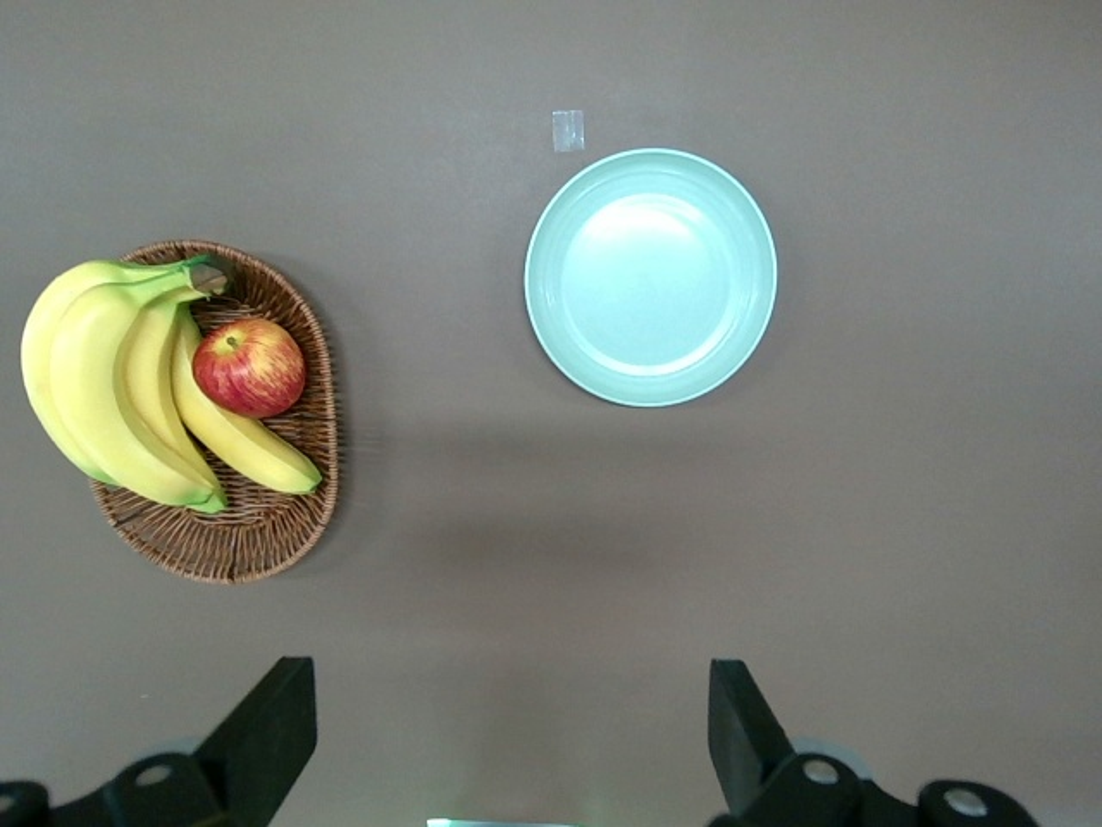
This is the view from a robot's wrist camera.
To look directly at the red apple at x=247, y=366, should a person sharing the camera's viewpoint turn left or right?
Left

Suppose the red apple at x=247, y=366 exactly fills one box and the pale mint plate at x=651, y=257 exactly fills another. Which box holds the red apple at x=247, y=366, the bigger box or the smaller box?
The smaller box

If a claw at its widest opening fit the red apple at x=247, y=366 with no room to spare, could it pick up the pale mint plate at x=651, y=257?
No

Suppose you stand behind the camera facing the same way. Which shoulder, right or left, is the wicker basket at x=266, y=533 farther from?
Right

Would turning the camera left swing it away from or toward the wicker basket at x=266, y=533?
Toward

